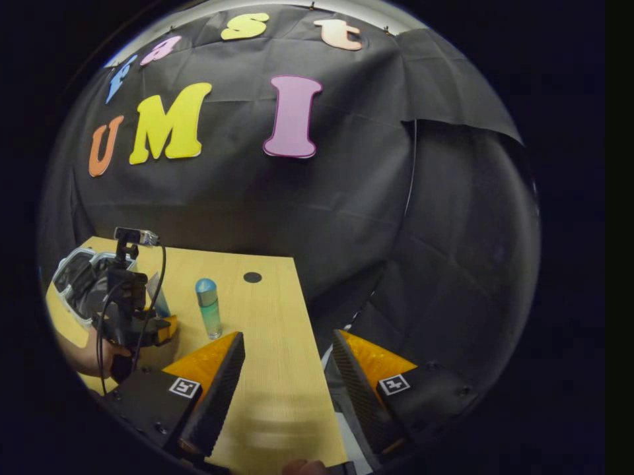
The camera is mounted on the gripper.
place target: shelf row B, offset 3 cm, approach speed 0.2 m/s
Query: In this picture, how far from the camera is the spot at pixel (144, 210)? Give it in cm.
Result: 62.6 cm
Query: In this picture, how far from the camera is the spot @ (209, 309)? Give it in cm.
Result: 34.8 cm
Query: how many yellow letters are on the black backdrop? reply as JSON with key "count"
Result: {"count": 2}
Query: Give me the depth of the spot at pixel (317, 97). Give it in cm.
Result: 62.8 cm
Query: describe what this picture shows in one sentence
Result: A fisheye view past two black and orange gripper fingers shows a wooden table with a bottle and a second hand-held device on it, in front of a black backdrop with colourful letters.
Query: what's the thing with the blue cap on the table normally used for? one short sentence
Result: It's a bottle, normally used for holding liquid.
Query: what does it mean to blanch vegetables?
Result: Boil briefly, then chill in ice water.
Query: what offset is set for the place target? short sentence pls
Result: The offset is set to 3 cm.
